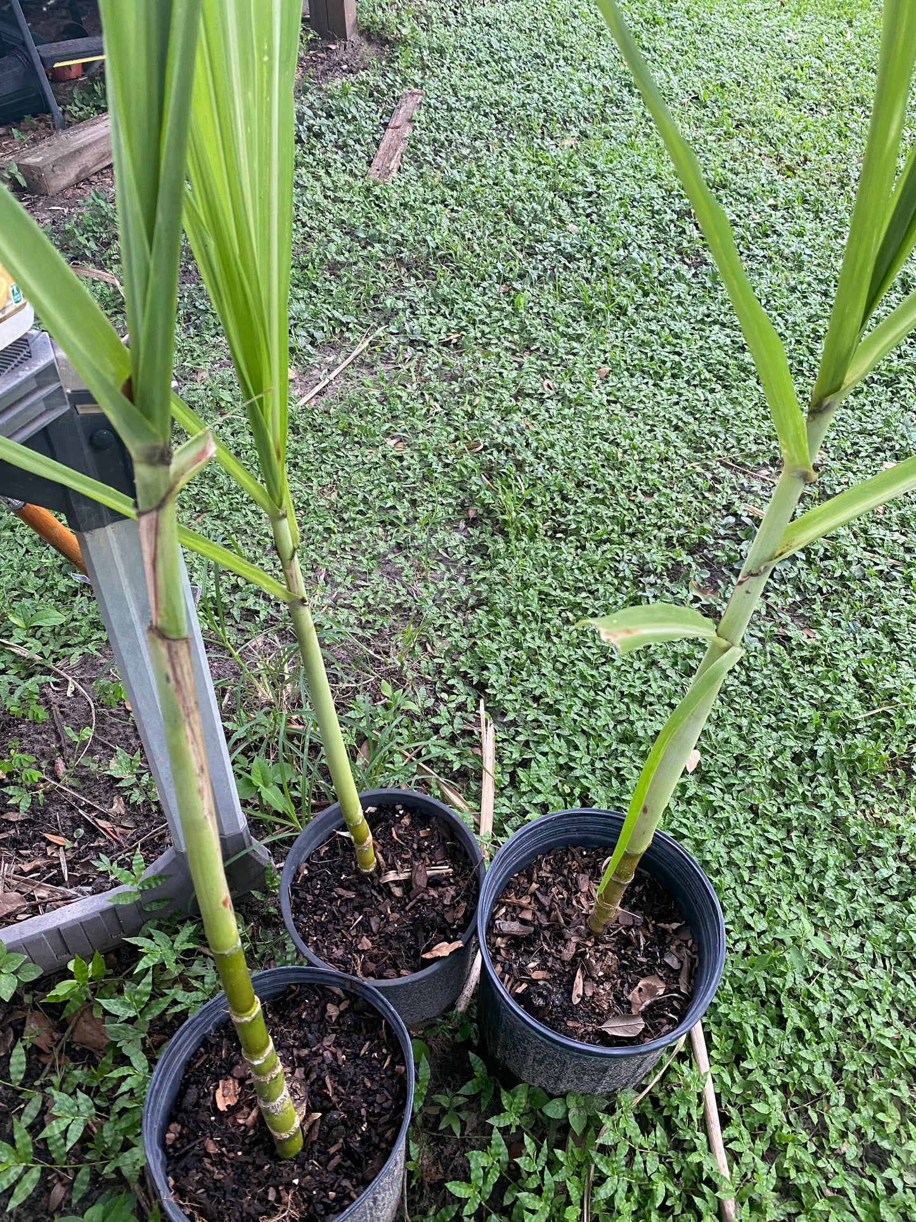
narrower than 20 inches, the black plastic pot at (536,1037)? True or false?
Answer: True
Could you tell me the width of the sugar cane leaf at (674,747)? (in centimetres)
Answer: Around 2.8 centimetres
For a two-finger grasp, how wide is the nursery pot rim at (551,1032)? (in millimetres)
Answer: Around 234 millimetres
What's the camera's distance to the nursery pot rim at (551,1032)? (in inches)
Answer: Around 39.1 inches
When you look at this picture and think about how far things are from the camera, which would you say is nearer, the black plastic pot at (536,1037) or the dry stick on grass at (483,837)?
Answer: The black plastic pot
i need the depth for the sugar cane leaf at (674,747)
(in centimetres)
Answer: Around 88.4 centimetres
